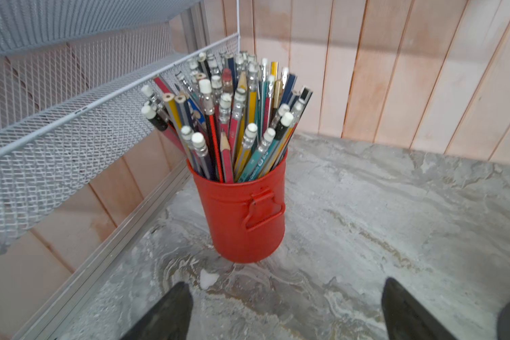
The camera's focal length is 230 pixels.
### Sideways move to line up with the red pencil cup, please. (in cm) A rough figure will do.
Left 4cm

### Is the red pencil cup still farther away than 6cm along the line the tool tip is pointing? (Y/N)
Y

